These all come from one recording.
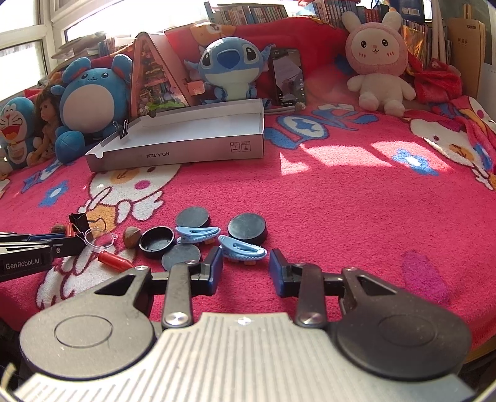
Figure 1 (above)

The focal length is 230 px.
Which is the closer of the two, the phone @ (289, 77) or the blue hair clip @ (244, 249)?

blue hair clip

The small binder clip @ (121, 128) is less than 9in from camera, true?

nope

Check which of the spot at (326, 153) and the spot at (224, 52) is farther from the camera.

spot at (224, 52)

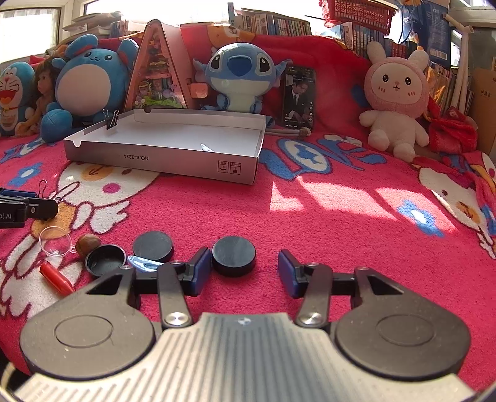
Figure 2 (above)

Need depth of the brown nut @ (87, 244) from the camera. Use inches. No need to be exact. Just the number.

6

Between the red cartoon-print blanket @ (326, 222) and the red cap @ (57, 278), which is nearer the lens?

red cap

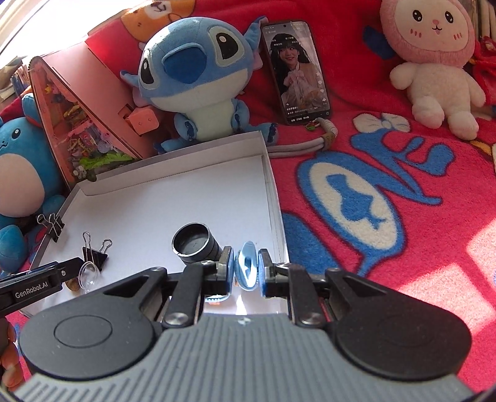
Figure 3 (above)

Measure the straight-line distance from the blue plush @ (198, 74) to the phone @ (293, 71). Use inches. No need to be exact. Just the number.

6

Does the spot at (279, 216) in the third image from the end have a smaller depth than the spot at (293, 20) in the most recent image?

yep

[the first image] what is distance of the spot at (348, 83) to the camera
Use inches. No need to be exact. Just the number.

19

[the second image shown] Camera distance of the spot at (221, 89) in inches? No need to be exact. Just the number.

17

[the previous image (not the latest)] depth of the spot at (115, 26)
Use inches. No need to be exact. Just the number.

17

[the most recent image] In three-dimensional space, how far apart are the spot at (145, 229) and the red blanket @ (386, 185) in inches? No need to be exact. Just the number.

10

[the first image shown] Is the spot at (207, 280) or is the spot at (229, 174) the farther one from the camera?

spot at (229, 174)

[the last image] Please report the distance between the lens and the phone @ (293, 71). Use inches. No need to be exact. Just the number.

12

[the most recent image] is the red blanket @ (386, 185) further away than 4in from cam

yep

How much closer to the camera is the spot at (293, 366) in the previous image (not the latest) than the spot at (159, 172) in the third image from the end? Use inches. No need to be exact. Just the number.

11

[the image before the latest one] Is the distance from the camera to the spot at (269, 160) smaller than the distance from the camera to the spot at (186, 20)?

yep

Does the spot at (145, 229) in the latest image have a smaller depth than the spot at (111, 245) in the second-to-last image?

nope

